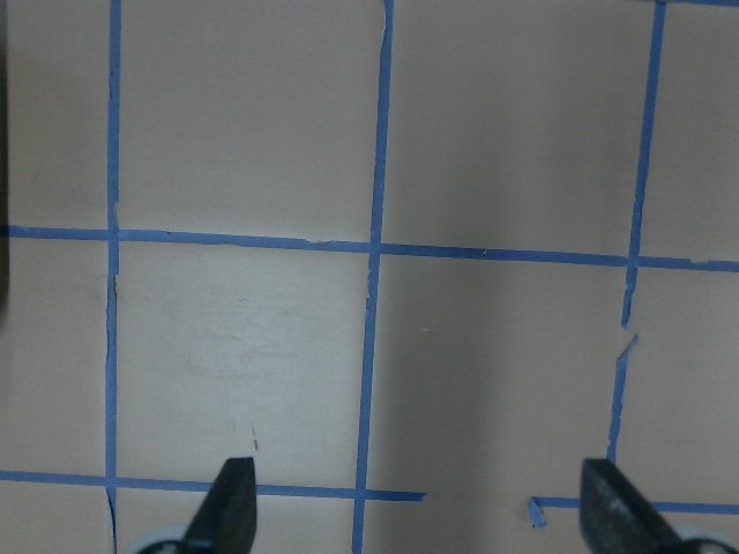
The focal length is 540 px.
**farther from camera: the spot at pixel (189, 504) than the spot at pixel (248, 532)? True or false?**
True.

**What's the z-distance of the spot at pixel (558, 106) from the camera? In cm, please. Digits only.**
48.0

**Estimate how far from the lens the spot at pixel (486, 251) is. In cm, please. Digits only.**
49.4

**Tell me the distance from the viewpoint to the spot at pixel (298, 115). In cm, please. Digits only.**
47.9

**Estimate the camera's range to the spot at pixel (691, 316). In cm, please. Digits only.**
50.2

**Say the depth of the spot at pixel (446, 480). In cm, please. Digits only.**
51.6

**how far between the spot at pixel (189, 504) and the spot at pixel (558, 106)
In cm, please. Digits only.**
50.8

